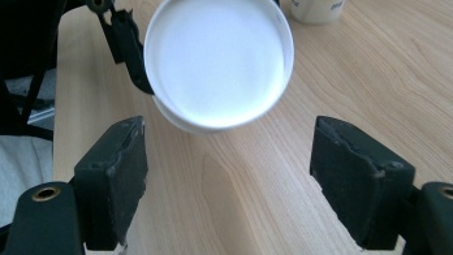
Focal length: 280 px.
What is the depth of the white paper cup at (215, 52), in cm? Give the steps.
Physical size ≈ 5.5 cm
Opposite edges: (147, 73), (290, 31)
Apparent size = √((290 − 147)² + (73 − 31)²) = 149 px
Distance from the camera = focal length × physical size ÷ apparent size = 280 × 5.5 ÷ 149 = 10.3 cm
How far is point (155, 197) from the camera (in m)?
0.208
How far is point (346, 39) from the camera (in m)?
0.282
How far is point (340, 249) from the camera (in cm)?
16.9
